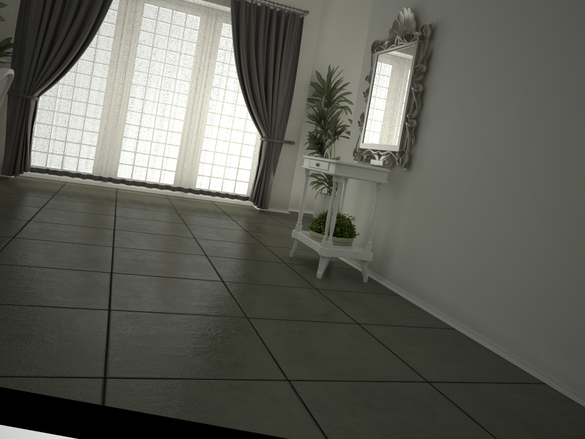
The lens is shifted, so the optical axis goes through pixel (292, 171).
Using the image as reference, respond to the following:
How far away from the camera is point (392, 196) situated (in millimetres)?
3636

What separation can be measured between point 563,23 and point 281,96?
4.30 meters

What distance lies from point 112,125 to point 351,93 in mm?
3053

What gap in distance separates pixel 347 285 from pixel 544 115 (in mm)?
1608

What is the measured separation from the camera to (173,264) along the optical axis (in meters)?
3.11

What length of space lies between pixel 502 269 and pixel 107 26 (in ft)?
16.9

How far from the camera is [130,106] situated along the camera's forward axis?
6.03 m

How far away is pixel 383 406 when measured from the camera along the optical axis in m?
1.71

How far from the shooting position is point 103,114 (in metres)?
6.02

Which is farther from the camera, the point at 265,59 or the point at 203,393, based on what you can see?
the point at 265,59

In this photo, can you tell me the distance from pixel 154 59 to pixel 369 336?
4.71 meters

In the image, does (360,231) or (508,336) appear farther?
(360,231)

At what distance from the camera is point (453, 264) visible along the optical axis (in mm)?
2903

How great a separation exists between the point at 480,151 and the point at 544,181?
49 centimetres

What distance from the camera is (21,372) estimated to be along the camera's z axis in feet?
5.00

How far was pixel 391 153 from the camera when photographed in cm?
365

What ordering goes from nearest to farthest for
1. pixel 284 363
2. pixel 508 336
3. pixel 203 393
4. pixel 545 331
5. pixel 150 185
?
pixel 203 393 < pixel 284 363 < pixel 545 331 < pixel 508 336 < pixel 150 185

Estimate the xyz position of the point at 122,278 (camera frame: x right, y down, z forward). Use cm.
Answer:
(-89, 56, 264)

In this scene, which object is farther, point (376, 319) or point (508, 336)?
point (376, 319)

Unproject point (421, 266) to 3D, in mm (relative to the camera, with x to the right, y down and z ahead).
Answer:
(816, 598, 3181)

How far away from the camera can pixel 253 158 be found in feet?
21.5

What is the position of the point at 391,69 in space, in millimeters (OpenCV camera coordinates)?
(744, -772, 3807)

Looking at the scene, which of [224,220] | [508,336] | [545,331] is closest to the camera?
[545,331]
